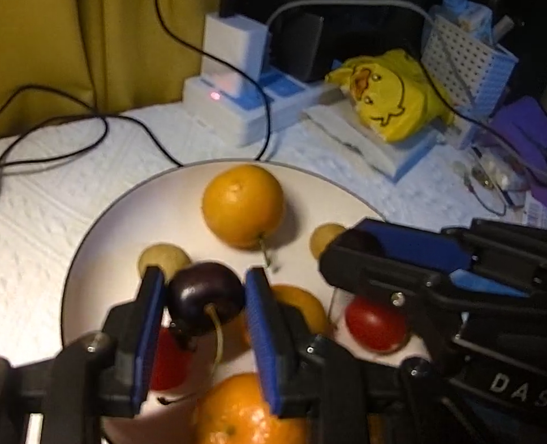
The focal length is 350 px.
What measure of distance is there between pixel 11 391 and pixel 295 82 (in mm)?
303

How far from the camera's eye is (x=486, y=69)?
0.31m

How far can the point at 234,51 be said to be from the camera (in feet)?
0.74

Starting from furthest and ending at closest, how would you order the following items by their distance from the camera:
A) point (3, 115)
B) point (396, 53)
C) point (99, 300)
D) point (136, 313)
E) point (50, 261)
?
point (396, 53)
point (3, 115)
point (50, 261)
point (99, 300)
point (136, 313)

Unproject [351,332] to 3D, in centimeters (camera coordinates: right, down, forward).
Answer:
(3.9, 5.3, 16.0)

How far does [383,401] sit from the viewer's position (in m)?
0.07

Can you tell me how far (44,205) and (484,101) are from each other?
46.8 centimetres

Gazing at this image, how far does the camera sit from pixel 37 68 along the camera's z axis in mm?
186

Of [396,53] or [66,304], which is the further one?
[396,53]

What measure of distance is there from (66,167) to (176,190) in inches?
3.54

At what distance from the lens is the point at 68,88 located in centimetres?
22.0

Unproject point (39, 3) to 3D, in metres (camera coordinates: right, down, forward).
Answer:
(-0.137, -0.135, 0.143)

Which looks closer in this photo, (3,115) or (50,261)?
(50,261)

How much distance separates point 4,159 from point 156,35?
0.15 meters

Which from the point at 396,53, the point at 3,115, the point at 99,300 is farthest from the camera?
the point at 396,53

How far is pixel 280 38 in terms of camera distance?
0.916ft

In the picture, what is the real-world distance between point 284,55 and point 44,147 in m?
0.22

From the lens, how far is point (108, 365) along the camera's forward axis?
71 millimetres

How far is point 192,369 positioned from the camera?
5.45 inches

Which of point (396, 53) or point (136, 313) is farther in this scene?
point (396, 53)

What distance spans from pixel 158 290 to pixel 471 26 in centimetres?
41.0

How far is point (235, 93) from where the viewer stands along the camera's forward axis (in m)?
0.25

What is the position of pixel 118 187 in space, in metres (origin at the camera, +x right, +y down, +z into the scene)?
(-0.097, -0.021, 0.202)
